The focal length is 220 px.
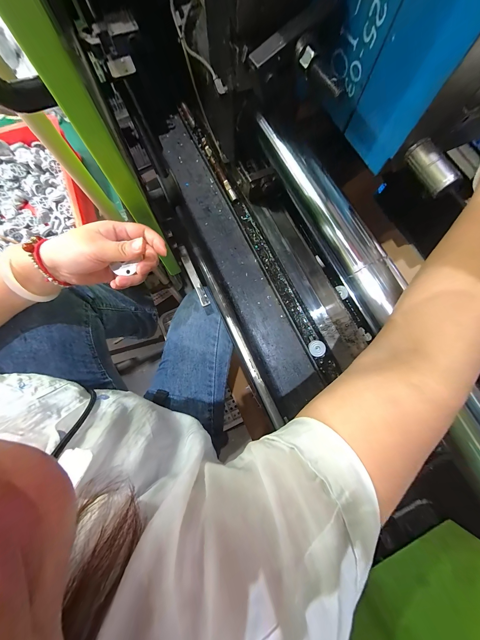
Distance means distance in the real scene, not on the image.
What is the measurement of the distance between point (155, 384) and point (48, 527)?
0.41m

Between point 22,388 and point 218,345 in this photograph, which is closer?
point 22,388

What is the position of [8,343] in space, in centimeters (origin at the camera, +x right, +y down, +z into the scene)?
(-33.1, 3.4, 31.1)

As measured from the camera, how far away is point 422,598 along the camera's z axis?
0.698ft

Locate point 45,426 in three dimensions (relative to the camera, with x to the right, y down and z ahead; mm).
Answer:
(-184, 100, 205)

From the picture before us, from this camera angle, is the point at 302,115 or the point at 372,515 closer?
the point at 372,515

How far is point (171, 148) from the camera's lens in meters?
0.54

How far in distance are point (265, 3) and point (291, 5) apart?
3.2cm

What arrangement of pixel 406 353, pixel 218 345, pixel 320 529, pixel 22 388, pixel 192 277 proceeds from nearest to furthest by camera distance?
1. pixel 320 529
2. pixel 406 353
3. pixel 22 388
4. pixel 192 277
5. pixel 218 345

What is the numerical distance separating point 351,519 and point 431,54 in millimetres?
398

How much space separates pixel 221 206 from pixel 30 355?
44.8 cm

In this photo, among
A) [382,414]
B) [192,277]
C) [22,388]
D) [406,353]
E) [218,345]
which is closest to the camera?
[382,414]

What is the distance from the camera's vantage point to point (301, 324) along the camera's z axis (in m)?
0.43

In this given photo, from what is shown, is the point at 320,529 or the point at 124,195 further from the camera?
the point at 124,195

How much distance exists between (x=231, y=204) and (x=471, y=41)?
37.5 cm

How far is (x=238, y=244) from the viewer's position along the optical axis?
469mm

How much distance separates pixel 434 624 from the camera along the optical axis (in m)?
0.19

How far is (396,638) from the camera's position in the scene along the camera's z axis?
0.657ft

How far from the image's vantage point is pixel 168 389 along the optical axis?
1.406ft

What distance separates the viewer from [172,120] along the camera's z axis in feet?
1.84

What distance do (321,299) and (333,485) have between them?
35.0cm

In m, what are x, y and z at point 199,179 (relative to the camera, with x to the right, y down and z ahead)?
(-0.097, -0.335, 0.516)

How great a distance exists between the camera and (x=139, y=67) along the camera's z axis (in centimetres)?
56.5
